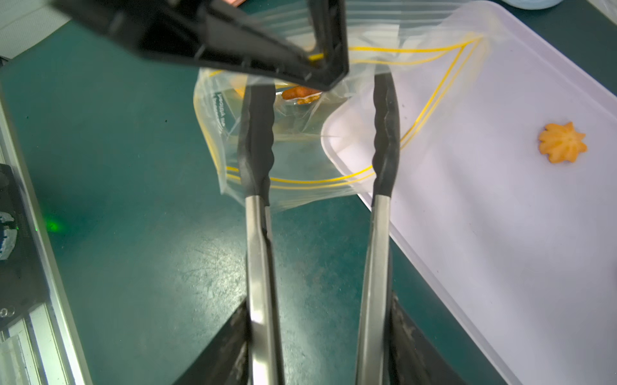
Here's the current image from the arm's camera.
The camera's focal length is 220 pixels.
1. Work out how far the point at 216,336 is from the camera's viewpoint. Roughly is fine.
77 mm.
2. Work out how far the point at 540,103 is from the camera's viewpoint. Roughly is fine.
249 mm.
3. Work out how far the point at 291,291 is from the camera's viewpoint. Roughly is fine.
237 mm.
